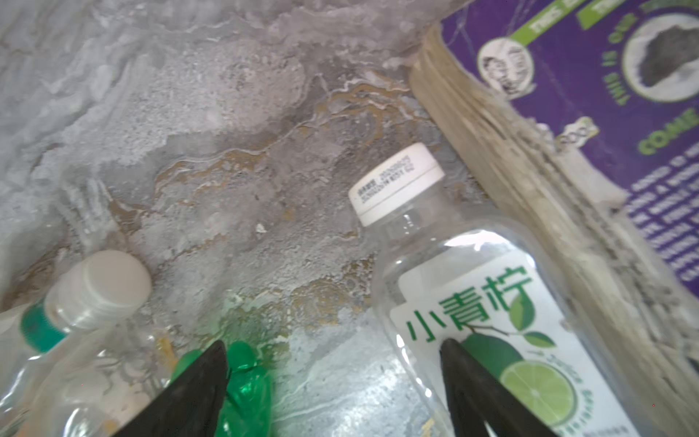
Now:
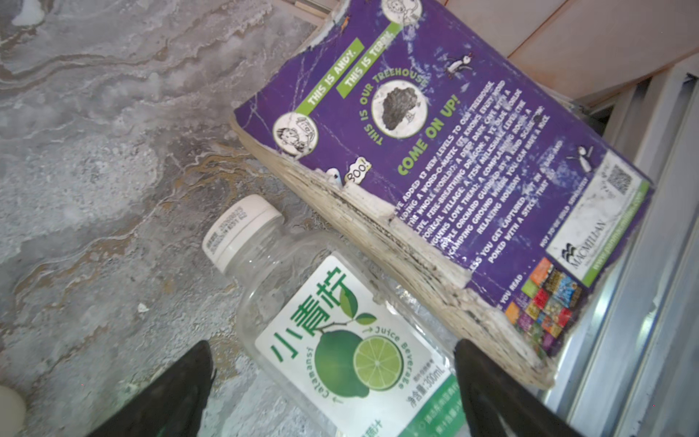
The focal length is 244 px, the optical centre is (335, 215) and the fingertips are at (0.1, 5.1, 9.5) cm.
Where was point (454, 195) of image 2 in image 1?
out of view
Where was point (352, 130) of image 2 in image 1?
[583, 78]
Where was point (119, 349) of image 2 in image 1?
[233, 260]
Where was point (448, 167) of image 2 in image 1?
out of view
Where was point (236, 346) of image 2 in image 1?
[343, 295]
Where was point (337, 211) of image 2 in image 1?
[531, 181]
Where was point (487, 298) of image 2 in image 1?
out of view
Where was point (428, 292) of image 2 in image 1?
[627, 318]
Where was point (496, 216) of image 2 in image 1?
out of view
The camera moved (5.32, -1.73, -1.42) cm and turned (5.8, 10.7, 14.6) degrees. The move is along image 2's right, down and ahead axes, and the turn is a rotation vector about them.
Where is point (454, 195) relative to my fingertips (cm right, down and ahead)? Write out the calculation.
In image 1: out of view, so can't triangulate
Depth ≈ 12.6 cm
Right of the camera = (x - centre x) * depth / focal length = (454 - 335) * 12.6 / 244 = 6.1 cm
Down from the camera = (y - centre y) * depth / focal length = (195 - 215) * 12.6 / 244 = -1.0 cm
Offset = (right, down, depth) - fingertips = (6.1, -1.0, 12.6) - (0.1, 5.1, 9.5) = (6.0, -6.1, 3.1) cm
Would closing now pinch that exact spot? no
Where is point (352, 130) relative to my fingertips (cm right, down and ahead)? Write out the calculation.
In image 1: (583, 78)
Lens distortion: small
Without the rotation = (583, 78) rotated by (-5.8, -10.7, -14.6) degrees = (465, 82)
Shift in x = 465 - 352 = 113 px
Pixels from centre = 465 - 335 = 130 px
Depth = (focal length * move right - pixels from centre * move ahead) / shift = (244 * 5.32 - 130 * (-1.42)) / 113 = (1298.08 - (-184.6)) / 113 = 1482.68 / 113 = 13.1 cm
Right of the camera ≈ 0.9 cm
Down from the camera ≈ -4.2 cm
Offset = (right, down, depth) - fingertips = (0.9, -4.2, 13.1) - (0.1, 5.1, 9.5) = (0.8, -9.3, 3.6) cm
Would closing now pinch that exact spot? no
